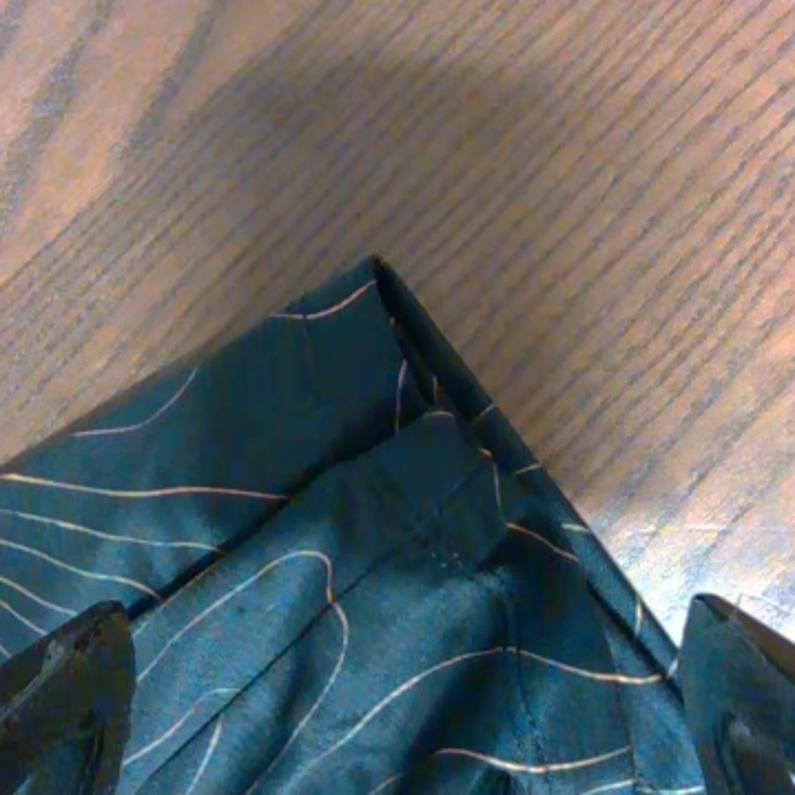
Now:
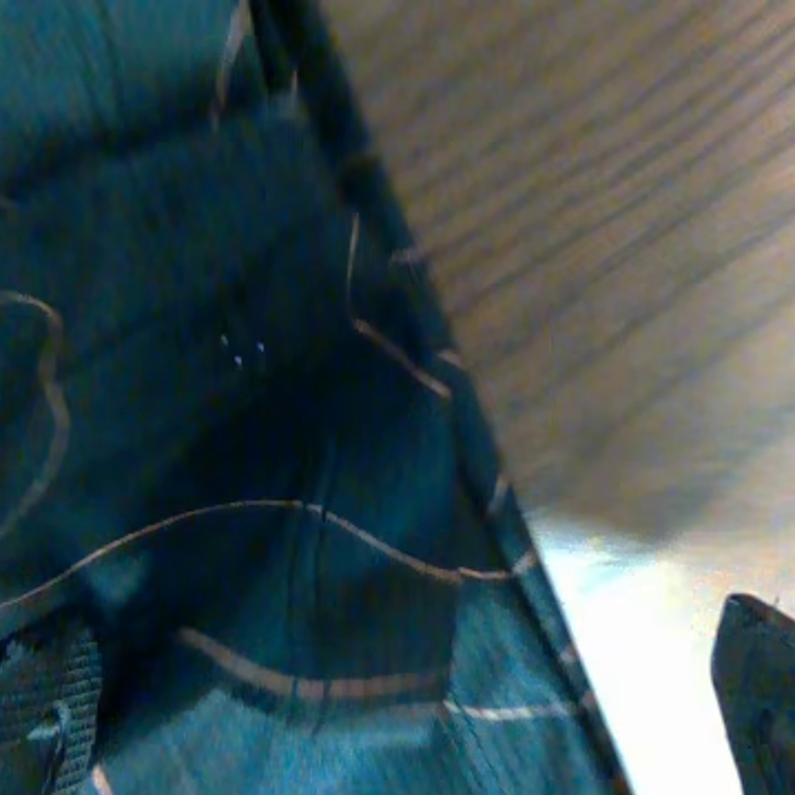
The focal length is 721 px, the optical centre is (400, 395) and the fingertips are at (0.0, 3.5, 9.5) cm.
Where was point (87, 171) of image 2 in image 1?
[333, 473]
